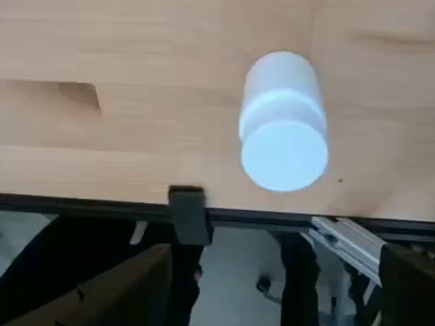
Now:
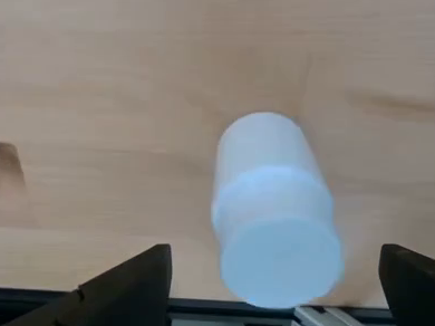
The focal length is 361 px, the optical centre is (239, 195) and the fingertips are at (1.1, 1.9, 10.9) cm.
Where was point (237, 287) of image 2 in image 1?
[257, 176]
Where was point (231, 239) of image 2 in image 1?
[249, 138]
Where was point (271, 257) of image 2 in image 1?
[279, 152]
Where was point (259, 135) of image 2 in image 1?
[274, 69]
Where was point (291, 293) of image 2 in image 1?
[290, 177]
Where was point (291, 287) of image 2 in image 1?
[290, 172]
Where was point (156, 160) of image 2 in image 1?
[200, 94]
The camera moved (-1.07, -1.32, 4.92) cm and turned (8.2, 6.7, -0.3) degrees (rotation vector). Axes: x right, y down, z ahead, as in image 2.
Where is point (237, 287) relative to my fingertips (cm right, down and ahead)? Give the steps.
Match in image 1: (257, 176)
Lens distortion: small
Corrected for the turn = (257, 176) rotated by (-8.2, -6.7, 0.3) degrees = (215, 228)
Disparity in y = 228 - 287 = -59 px
Pixels from centre = 228 - 195 = 33 px
Depth = (focal length * move down - pixels from centre * move ahead) / disparity = (361 * (-1.32) - 33 * 4.92) / (-59) = (-476.52 - 162.36) / (-59) = -638.88 / (-59) = 10.8 cm
Right of the camera = (x - centre x) * depth / focal length = (237 - 239) * 10.8 / 361 = -0.1 cm
Down from the camera = (y - centre y) * depth / focal length = (287 - 195) * 10.8 / 361 = 2.8 cm
Offset = (right, down, depth) - fingertips = (-0.1, 2.8, 10.8) - (1.1, 1.9, 10.9) = (-1.2, 0.9, -0.1) cm
Between the fingers? yes
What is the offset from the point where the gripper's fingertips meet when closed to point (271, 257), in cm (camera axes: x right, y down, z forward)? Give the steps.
Match in image 1: (279, 152)
Lens distortion: small
Corrected for the turn = (279, 152) rotated by (-8.2, -6.7, 0.3) degrees = (237, 204)
Disparity in y = 204 - 257 = -53 px
Pixels from centre = 204 - 195 = 9 px
Depth = (focal length * move down - pixels from centre * move ahead) / disparity = (361 * (-1.32) - 9 * 4.92) / (-53) = (-476.52 - 44.28) / (-53) = -520.8 / (-53) = 9.8 cm
Right of the camera = (x - centre x) * depth / focal length = (271 - 239) * 9.8 / 361 = 0.9 cm
Down from the camera = (y - centre y) * depth / focal length = (257 - 195) * 9.8 / 361 = 1.7 cm
Offset = (right, down, depth) - fingertips = (0.9, 1.7, 9.8) - (1.1, 1.9, 10.9) = (-0.2, -0.2, -1.1) cm
Between the fingers? yes
